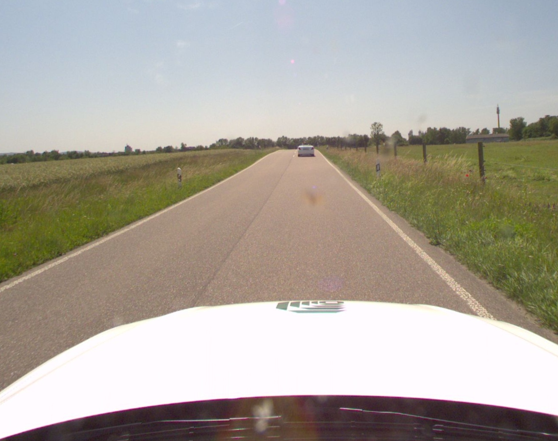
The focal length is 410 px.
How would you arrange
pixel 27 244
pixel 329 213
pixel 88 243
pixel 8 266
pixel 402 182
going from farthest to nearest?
pixel 402 182
pixel 329 213
pixel 88 243
pixel 27 244
pixel 8 266

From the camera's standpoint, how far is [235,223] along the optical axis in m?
8.36

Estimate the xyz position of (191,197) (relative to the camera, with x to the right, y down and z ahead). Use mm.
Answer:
(-2806, -773, 13812)

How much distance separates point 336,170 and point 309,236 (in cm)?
1552

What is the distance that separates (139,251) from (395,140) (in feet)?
54.3

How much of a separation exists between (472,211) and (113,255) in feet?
20.2

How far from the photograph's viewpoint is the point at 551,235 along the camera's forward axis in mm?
5630

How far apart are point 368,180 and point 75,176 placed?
13.4 meters

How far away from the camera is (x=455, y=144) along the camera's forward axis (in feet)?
153

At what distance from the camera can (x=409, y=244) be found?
624 cm

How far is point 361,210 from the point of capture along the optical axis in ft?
30.8

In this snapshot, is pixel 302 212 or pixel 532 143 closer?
pixel 302 212

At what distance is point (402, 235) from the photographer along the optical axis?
22.5 ft

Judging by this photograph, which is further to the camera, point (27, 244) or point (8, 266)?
point (27, 244)

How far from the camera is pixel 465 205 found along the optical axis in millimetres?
8077

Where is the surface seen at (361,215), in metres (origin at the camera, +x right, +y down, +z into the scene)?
(1.76, -0.12, 8.77)

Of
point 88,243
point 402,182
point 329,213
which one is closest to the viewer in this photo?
point 88,243

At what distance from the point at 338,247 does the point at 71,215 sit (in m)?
6.67

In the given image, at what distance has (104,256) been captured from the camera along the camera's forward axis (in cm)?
660

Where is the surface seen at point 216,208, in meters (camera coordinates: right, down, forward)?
(-1.54, -0.32, 10.66)

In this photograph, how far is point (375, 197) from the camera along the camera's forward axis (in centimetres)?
1135

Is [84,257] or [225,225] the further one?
[225,225]

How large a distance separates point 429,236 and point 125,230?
19.4ft
